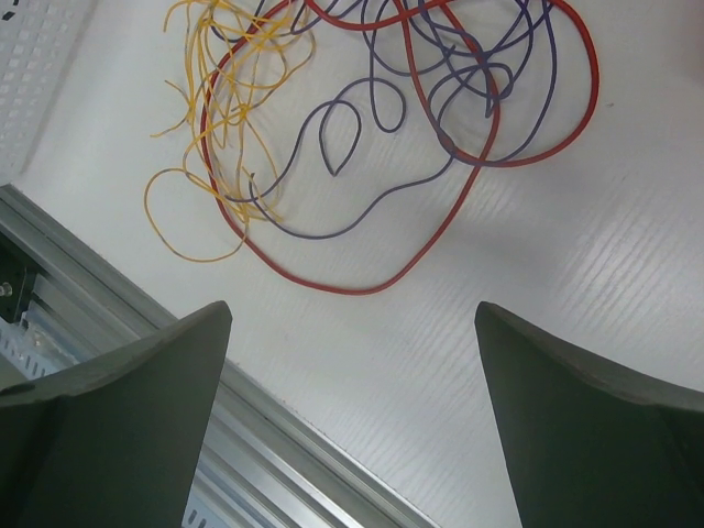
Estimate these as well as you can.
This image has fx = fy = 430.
Operator: Tell which is farther away: the point at [190, 56] or the point at [162, 509]. Return JSON.
Robot: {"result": "point at [190, 56]"}
Operator: How far are the point at [190, 56] and the point at [74, 81] from each other in cm? Return JSON.
Robot: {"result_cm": 11.5}
Operator: Figure out the depth difference between the point at [117, 264] and the closer point at [193, 403]
(in cm) Return JSON.
Robot: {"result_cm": 23.0}
Operator: Checking: how far is the point at [142, 300] from my camera right now in cm? Return JSON.
Robot: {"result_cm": 34.6}
Operator: Is the camera more than 60cm away from the point at [160, 175]? Return JSON.
Robot: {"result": false}
Operator: Estimate how far the point at [193, 403] lies from the point at [162, 509] in the physical scene. (in cm) Return JSON.
Robot: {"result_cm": 2.7}
Operator: How long would a straight line from the point at [142, 300] to the point at [160, 175] be in cm? Return JSON.
Robot: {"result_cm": 10.5}
Operator: From where this photo was taken, how far away is the point at [74, 81] in cm? Return JSON.
Robot: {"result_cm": 33.1}
